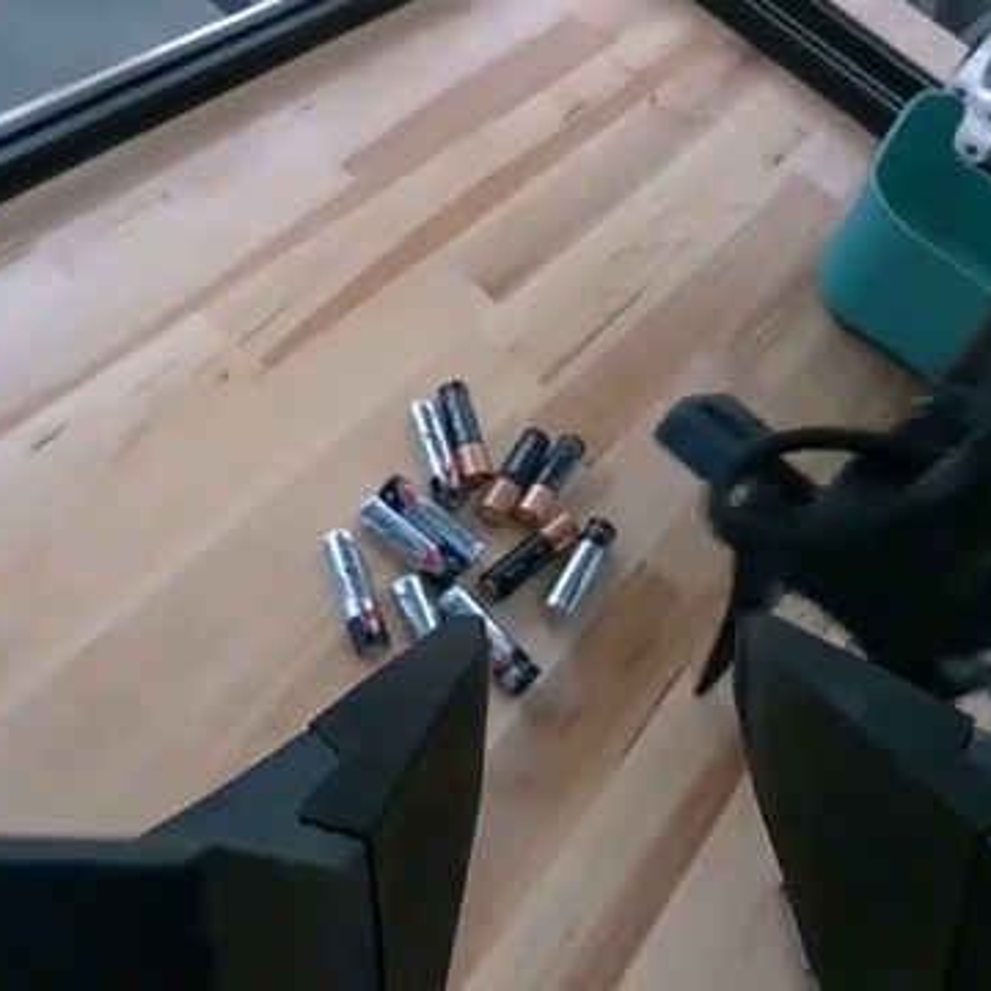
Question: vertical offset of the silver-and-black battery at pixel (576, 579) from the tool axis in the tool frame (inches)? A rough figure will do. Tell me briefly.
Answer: Shift 4 inches down.

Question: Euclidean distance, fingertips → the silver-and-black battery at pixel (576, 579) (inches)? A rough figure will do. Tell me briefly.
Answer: Distance is 11 inches.

